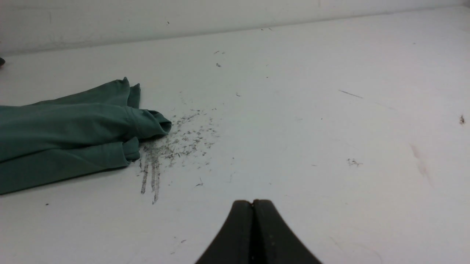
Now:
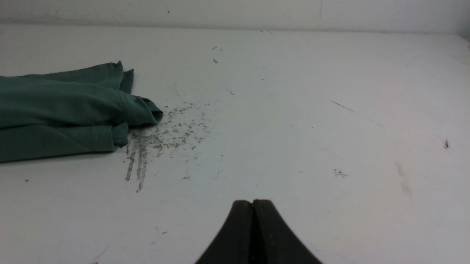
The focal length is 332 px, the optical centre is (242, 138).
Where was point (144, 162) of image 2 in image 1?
[158, 173]
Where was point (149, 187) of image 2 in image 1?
[164, 197]
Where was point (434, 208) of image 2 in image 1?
[455, 187]
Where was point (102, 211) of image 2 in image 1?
[121, 226]
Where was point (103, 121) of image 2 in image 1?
[113, 138]
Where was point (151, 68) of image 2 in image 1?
[156, 80]
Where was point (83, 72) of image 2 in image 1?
[91, 92]
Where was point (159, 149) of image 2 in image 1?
[171, 159]
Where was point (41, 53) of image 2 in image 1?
[50, 79]
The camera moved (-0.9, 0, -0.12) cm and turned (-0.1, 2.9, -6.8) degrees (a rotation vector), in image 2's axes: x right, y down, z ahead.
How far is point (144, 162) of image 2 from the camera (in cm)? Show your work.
Same point in image 1: (158, 173)
Lens distortion: small
Corrected for the turn = (158, 173) rotated by (0.1, -2.9, 6.8) degrees = (136, 162)
Disparity in x = 136 - 144 = -8 px, too small to triangulate
Estimated depth ≈ 37.1 cm
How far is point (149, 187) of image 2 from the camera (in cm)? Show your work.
Same point in image 1: (164, 197)
Lens distortion: small
Corrected for the turn = (164, 197) rotated by (0.1, -2.9, 6.8) degrees = (140, 186)
Disparity in x = 140 - 149 = -9 px, too small to triangulate
Estimated depth ≈ 33.8 cm
